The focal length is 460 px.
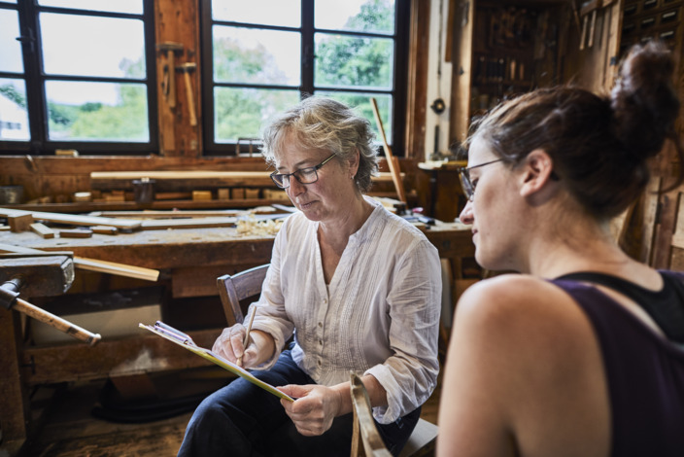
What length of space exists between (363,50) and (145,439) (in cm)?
371

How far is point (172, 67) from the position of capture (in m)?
3.77

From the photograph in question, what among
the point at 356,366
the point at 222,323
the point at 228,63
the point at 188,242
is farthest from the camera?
the point at 228,63

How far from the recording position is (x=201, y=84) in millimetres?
3979

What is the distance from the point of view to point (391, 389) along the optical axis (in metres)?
1.35

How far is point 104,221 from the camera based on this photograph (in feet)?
8.96

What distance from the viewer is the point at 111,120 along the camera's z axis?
151 inches

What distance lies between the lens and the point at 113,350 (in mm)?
2338

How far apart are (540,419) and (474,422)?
86 mm

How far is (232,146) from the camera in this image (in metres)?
4.15

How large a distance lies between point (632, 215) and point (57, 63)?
5.02 metres

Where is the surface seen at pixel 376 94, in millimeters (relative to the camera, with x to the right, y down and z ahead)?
(342, -1323, 4539)

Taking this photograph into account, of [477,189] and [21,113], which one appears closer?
[477,189]

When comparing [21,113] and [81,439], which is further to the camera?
[21,113]

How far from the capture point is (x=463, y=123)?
422 centimetres

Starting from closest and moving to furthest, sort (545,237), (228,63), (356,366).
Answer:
1. (545,237)
2. (356,366)
3. (228,63)

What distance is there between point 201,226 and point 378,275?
5.37 ft

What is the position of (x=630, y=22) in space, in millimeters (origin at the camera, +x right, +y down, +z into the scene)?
(2593, -1850, 4125)

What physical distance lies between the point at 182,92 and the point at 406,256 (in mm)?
3081

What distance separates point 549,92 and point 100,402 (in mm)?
2967

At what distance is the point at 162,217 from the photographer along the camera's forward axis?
3.19 meters

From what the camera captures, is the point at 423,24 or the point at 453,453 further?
the point at 423,24

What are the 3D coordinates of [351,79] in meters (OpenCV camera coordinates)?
(0.09, -1.45, 4.45)
